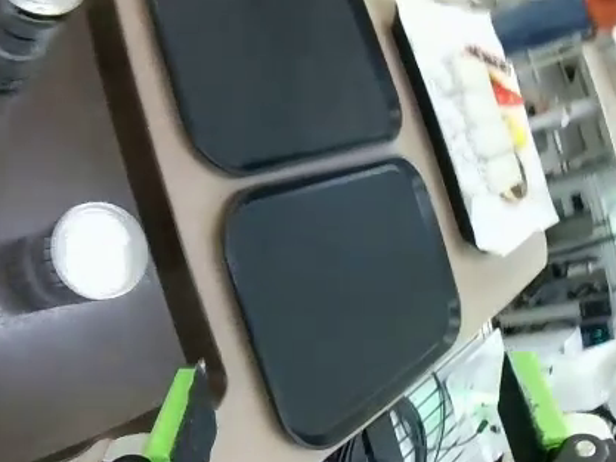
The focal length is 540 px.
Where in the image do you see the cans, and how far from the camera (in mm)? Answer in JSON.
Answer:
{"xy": [99, 253], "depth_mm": 266}

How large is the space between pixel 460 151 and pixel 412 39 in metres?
0.17

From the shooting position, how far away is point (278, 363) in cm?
48.4

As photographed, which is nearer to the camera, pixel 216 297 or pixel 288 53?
pixel 216 297

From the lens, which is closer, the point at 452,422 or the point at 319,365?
the point at 319,365

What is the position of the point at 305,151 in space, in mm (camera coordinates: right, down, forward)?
(-3, -84, 558)

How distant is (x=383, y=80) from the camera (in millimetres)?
676

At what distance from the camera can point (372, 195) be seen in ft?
2.05

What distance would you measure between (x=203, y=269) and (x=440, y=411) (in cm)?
61.7

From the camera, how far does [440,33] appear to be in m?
0.77

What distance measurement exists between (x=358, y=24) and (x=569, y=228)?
194.5cm

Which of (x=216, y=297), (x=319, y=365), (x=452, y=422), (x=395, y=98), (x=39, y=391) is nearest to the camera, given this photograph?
(x=39, y=391)

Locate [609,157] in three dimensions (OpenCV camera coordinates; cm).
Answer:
(129.3, -30.5, 203.3)

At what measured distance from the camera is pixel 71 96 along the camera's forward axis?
0.39 m

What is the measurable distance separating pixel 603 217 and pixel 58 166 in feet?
7.48

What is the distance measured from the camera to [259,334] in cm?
47.1

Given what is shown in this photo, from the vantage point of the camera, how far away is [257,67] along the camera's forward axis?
1.747ft

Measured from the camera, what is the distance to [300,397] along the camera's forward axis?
494 mm
